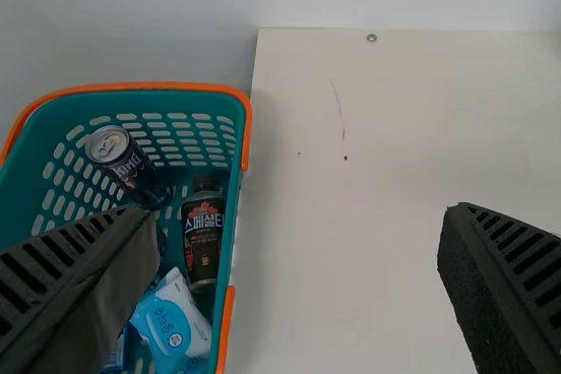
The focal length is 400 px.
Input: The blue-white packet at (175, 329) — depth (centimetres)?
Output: 48.3 centimetres or so.
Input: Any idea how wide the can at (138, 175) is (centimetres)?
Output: Something like 5.1 centimetres.
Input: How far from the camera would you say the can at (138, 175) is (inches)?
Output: The camera is 20.7 inches from the can at (138, 175).
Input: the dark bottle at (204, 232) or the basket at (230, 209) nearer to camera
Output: The basket.
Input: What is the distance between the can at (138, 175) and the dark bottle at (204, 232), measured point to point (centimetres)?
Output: Roughly 11.7 centimetres.
